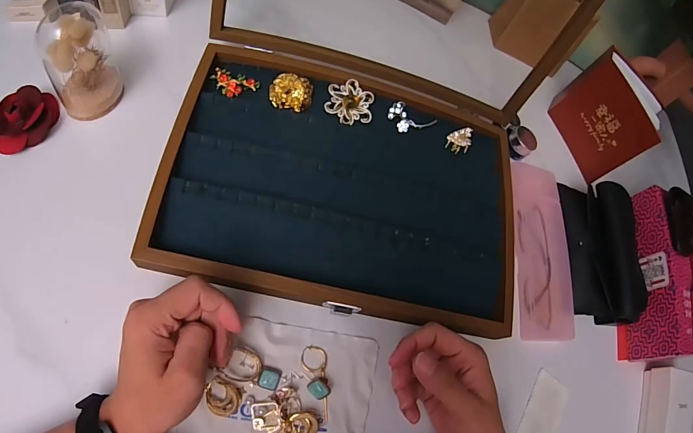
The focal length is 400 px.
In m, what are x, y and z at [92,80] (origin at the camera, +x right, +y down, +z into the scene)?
(-0.241, -0.146, 0.322)

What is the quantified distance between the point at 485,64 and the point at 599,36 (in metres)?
0.281

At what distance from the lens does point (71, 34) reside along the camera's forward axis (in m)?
0.263

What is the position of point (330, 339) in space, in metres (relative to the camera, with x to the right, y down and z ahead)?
(-0.013, 0.106, 0.336)

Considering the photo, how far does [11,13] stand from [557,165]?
2.562 feet

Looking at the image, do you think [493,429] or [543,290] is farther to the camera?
[543,290]

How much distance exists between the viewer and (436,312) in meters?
0.347

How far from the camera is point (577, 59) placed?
2.135 ft

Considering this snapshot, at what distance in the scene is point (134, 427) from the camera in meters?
0.206

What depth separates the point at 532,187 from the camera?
0.456 metres

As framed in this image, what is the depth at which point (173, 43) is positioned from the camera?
41.7cm

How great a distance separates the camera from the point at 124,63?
0.384 metres

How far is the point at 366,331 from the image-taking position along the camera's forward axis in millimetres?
348

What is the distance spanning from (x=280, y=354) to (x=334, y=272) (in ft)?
0.270

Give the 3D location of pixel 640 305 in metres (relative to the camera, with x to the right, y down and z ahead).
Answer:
(0.367, 0.089, 0.387)

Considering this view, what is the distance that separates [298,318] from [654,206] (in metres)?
0.478

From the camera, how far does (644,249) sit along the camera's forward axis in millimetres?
425

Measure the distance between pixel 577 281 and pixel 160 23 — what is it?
1.916 feet

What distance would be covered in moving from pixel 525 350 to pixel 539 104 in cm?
38.1

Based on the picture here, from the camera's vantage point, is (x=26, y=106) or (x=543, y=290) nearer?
(x=26, y=106)
